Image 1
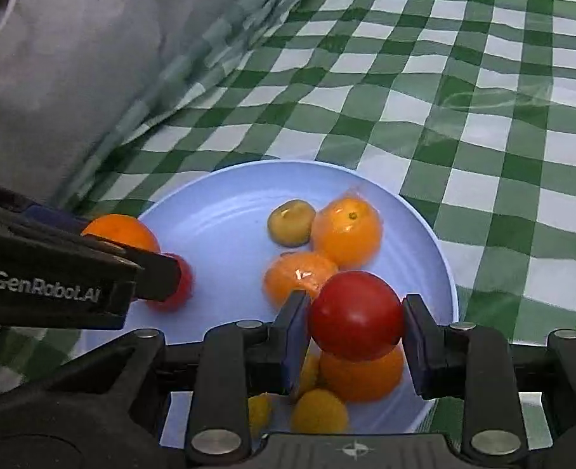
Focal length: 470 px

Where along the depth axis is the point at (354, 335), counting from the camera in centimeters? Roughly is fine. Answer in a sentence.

The depth is 12 centimeters.

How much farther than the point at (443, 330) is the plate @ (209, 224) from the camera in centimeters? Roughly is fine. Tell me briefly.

Around 18 centimeters, I think.

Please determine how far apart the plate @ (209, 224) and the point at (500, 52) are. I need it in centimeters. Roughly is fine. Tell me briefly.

About 28 centimeters, straight-line.

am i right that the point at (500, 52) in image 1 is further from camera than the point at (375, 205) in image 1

Yes

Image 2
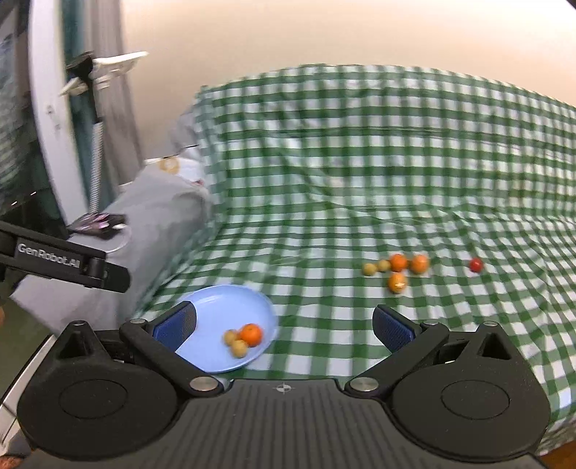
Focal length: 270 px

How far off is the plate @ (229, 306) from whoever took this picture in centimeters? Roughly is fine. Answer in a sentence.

The depth is 48 centimeters.

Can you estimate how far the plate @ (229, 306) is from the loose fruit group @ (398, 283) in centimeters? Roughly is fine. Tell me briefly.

About 32 centimeters, straight-line.

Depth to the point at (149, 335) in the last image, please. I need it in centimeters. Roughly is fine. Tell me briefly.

Around 8 centimeters.

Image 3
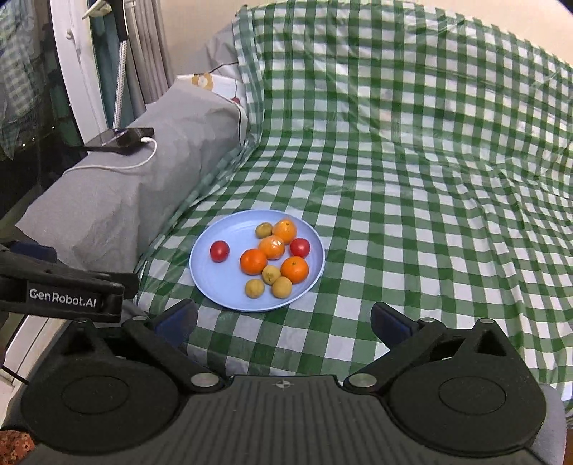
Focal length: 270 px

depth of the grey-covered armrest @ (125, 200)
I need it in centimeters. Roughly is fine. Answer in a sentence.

The grey-covered armrest @ (125, 200) sits about 35 centimeters away.

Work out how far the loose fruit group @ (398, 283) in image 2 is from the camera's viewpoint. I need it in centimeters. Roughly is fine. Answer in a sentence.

Its depth is about 47 centimeters.

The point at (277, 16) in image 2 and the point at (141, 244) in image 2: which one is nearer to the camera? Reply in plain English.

The point at (141, 244) in image 2, by the look of it.

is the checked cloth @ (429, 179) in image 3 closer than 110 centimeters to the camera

Yes

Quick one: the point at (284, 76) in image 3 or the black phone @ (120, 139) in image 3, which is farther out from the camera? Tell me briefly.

The point at (284, 76) in image 3, I'd say.

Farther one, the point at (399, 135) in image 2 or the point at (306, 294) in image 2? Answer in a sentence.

The point at (399, 135) in image 2 is further away.

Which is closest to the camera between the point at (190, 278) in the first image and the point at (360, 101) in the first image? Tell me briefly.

Closer: the point at (190, 278) in the first image

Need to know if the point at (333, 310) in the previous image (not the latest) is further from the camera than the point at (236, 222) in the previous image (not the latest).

No

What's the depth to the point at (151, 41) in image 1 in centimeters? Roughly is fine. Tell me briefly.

35 centimeters.

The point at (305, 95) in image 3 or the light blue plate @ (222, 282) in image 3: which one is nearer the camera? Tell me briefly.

Going with the light blue plate @ (222, 282) in image 3.

